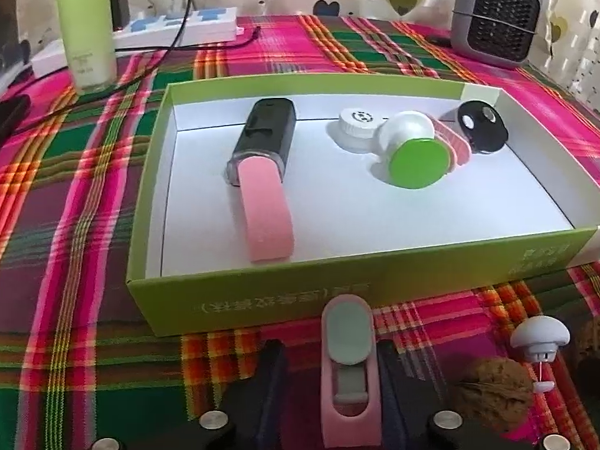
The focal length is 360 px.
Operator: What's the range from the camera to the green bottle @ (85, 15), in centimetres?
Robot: about 19.4 cm
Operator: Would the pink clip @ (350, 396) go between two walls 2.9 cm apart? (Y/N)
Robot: Y
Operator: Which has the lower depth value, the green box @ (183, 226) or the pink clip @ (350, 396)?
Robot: the pink clip
